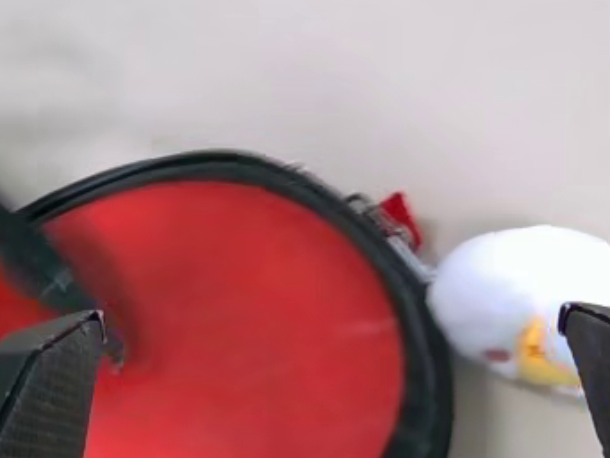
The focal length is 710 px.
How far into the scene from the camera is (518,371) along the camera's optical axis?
204 millimetres

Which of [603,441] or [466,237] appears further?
[466,237]

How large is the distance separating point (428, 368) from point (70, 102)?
0.198 meters

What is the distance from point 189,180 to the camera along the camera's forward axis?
10.34 inches

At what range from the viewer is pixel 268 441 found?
0.210 m

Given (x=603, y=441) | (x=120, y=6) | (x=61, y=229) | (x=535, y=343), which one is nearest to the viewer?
(x=603, y=441)

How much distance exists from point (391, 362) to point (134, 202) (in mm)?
113

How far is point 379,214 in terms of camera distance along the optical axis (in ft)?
0.818

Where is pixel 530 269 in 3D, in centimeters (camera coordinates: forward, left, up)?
(20.1, -6.3, -1.2)

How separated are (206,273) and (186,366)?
36 millimetres

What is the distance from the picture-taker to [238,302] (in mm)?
239

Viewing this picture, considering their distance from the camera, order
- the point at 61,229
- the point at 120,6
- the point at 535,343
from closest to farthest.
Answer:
the point at 535,343 < the point at 61,229 < the point at 120,6

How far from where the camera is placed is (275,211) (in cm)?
25.4

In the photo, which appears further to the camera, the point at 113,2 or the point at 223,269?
the point at 113,2

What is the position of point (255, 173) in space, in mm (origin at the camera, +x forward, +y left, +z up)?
(258, 18, 20)

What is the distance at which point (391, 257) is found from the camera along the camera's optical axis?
9.17 inches

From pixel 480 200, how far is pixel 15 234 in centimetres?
17.2

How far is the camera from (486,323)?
0.202 m

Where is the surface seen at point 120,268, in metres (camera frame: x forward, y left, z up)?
(0.247, 0.066, -0.014)

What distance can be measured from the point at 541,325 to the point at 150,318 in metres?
0.124

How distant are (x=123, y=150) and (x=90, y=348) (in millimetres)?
211

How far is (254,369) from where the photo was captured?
0.736 feet
